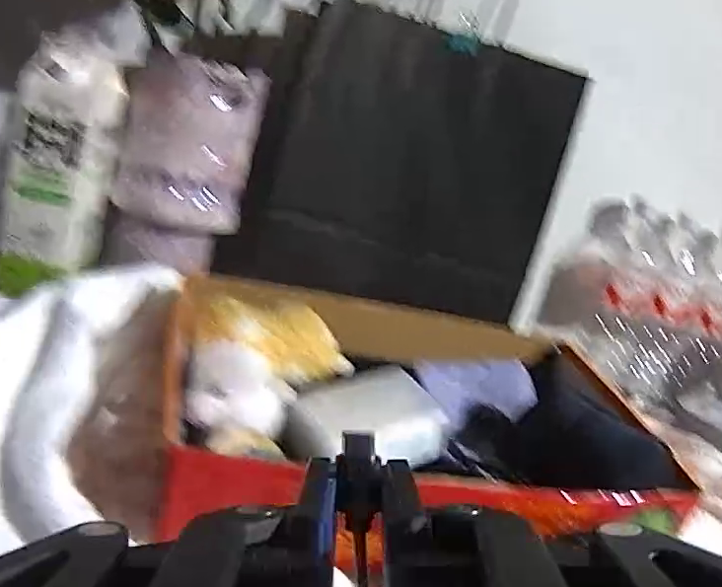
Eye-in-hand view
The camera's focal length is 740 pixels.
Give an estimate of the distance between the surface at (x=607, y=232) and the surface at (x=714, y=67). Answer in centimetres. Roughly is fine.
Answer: 23
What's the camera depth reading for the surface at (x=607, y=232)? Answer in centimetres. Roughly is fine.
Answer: 78
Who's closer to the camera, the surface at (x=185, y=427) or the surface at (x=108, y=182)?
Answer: surface at (x=185, y=427)
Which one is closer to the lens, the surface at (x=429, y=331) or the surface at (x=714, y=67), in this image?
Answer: surface at (x=429, y=331)
